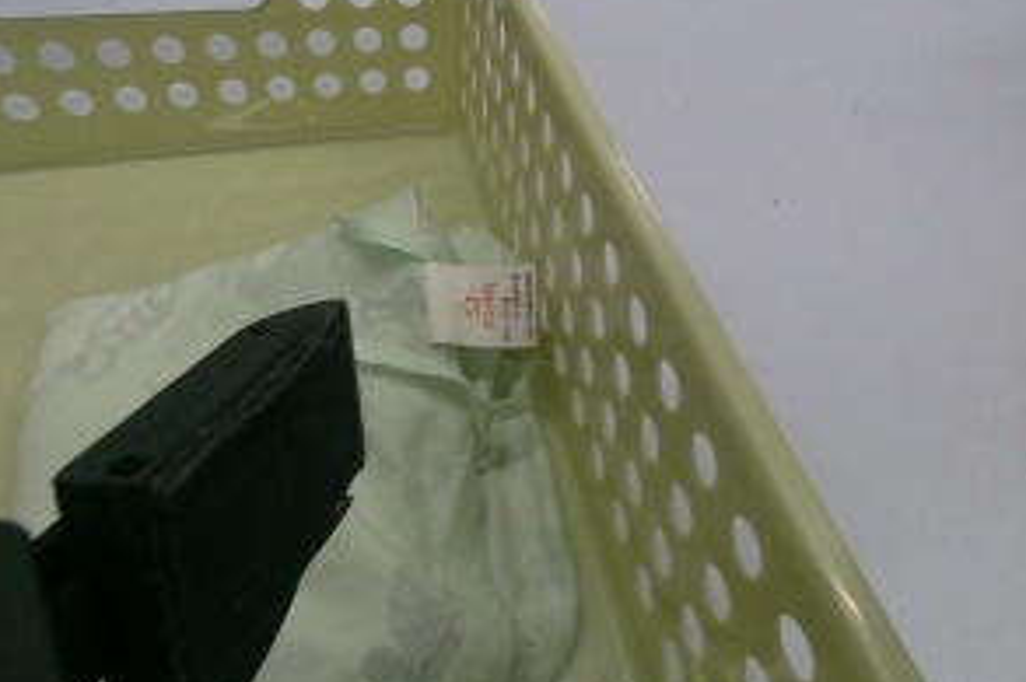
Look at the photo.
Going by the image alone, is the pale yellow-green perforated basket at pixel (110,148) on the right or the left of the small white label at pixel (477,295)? left
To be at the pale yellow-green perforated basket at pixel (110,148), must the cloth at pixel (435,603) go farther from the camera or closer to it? farther
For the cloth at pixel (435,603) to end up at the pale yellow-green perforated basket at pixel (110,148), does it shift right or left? left
